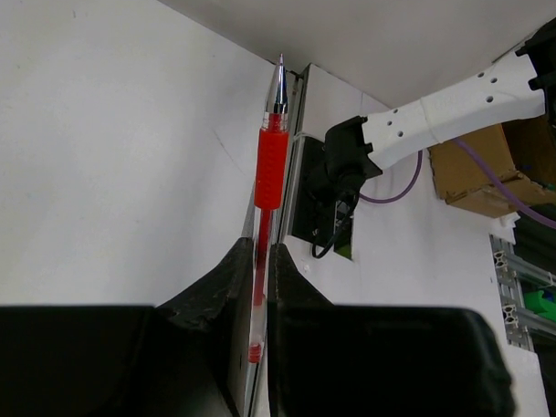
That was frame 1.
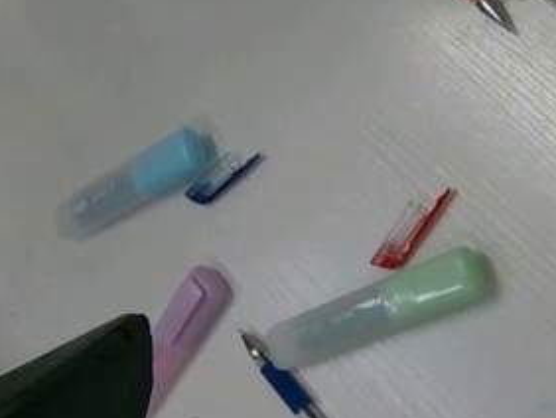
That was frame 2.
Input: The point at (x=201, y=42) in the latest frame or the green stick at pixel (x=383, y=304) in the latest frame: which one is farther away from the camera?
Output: The point at (x=201, y=42) in the latest frame lies farther out.
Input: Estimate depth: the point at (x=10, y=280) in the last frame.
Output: It's roughly 0.522 m from the lens.
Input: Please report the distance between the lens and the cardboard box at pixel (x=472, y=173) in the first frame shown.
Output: 0.710 m from the camera.
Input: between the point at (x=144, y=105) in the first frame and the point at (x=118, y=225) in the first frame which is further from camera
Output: Looks like the point at (x=144, y=105) in the first frame.
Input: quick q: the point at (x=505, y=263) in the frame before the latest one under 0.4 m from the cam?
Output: no
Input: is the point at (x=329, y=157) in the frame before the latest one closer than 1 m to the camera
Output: yes
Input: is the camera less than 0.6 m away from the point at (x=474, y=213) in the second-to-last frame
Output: no
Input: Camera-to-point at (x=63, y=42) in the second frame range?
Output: About 0.499 m.
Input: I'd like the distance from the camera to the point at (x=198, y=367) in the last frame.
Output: Looks like 0.424 m.
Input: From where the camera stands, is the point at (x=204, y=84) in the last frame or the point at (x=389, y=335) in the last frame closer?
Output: The point at (x=389, y=335) in the last frame is closer.
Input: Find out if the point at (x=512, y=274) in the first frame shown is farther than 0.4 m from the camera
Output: yes
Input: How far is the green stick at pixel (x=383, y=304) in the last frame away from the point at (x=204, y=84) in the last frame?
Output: ~0.165 m
